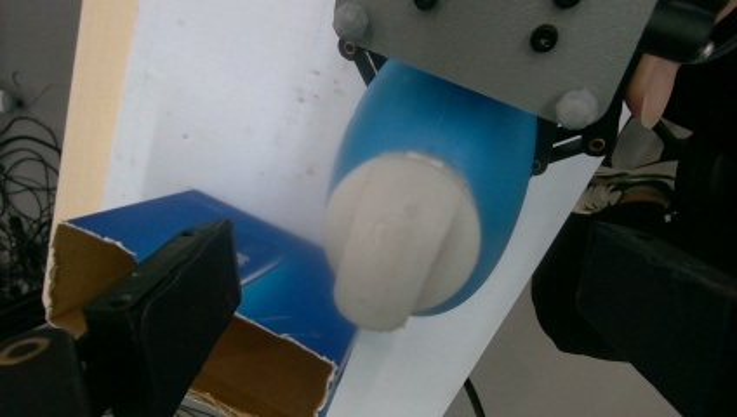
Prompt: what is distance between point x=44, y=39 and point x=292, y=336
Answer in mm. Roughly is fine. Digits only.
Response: 1491

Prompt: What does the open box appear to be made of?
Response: The open box appears to be made of cardboard.

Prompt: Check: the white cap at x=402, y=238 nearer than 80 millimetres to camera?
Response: Yes.

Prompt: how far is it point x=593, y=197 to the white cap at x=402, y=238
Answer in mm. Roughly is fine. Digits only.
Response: 807

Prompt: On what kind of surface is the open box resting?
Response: It is resting on a white tabletop with a light wood-coloured edge.

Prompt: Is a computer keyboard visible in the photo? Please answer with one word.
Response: No

